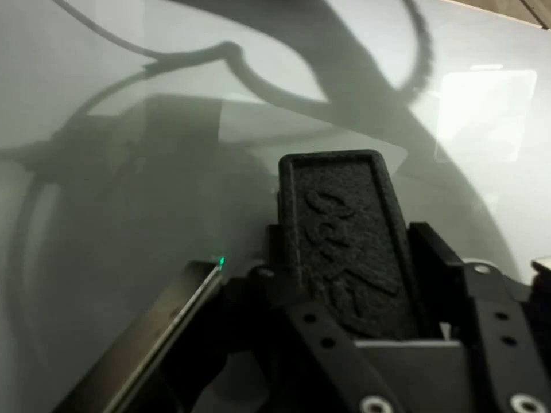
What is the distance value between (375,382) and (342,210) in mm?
98

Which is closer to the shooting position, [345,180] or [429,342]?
[429,342]

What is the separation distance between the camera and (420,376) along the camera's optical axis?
8.7 centimetres

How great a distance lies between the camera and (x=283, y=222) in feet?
0.531

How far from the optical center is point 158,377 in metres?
0.085

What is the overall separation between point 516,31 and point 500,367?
656mm

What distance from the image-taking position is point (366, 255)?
0.150m

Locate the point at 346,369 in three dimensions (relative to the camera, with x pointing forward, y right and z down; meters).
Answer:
(0.077, 0.013, 0.030)

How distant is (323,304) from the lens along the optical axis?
13.7 cm

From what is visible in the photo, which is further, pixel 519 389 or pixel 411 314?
pixel 411 314

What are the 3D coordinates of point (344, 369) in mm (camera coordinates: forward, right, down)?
(77, 13, 30)

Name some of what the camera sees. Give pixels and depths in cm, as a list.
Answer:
- board eraser (343, 229): 15.9 cm

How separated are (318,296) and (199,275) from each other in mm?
43

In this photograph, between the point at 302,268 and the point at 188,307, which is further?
the point at 302,268

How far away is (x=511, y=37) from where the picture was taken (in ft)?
1.866

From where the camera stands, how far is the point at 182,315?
101 mm

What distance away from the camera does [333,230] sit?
160mm
